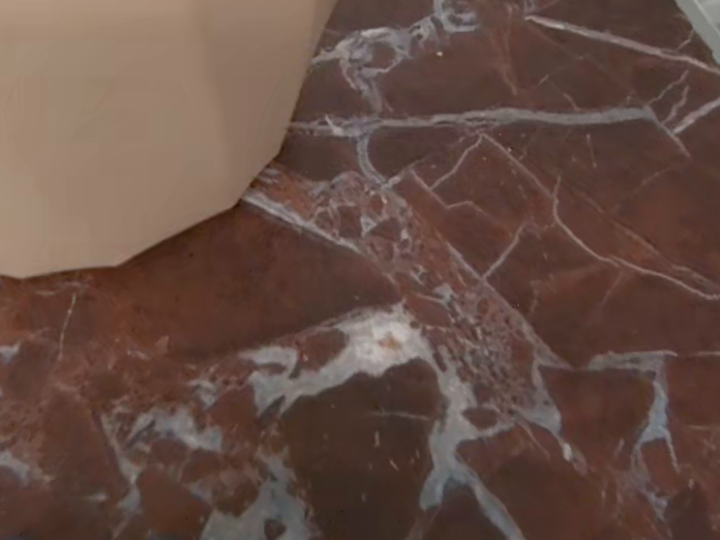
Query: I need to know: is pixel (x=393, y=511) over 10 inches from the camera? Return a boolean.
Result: false
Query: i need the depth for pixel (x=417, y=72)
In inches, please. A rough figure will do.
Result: 10 inches
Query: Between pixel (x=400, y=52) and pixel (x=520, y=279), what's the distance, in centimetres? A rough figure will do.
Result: 10 centimetres
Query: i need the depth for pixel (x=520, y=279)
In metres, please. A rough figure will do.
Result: 0.22 metres
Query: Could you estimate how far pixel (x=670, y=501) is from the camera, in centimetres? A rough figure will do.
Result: 19 centimetres
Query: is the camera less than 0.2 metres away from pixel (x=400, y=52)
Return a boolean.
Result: false
